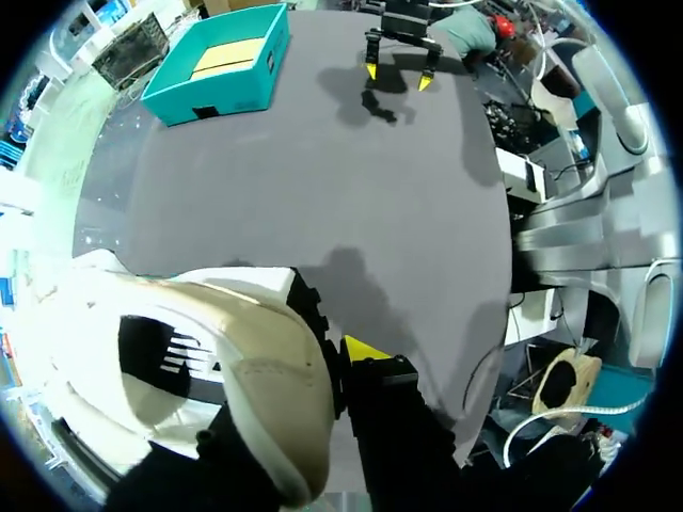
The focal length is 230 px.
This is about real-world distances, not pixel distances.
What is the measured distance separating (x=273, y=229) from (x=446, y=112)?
1.748 ft

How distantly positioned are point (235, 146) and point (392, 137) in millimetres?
347

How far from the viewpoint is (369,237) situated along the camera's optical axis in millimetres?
425

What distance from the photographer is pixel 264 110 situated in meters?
0.430

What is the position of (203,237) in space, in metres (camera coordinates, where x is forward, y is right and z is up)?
(0.406, -0.265, 0.036)

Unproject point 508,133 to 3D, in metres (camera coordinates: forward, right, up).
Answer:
(1.130, 1.320, 0.915)

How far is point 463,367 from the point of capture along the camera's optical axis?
0.417 meters

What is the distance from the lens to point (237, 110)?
413mm

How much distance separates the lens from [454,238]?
17.11 inches

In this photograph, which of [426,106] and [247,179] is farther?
[426,106]

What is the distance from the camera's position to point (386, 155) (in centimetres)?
43.8

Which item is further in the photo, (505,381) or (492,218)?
(505,381)

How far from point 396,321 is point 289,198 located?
31.6cm

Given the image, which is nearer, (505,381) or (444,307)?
(444,307)

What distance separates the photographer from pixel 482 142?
1.507 ft

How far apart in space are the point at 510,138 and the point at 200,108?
1.884 m

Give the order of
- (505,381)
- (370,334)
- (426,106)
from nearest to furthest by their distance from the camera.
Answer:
1. (370,334)
2. (426,106)
3. (505,381)

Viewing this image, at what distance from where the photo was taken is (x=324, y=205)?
0.424 m

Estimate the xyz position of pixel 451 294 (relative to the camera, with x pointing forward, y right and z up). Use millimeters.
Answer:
(426, 250, -84)

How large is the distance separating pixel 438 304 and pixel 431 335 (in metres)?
0.067

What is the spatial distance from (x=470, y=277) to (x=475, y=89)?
61.8 centimetres

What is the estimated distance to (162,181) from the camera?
1.328 feet

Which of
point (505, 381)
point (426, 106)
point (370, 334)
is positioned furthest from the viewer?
point (505, 381)
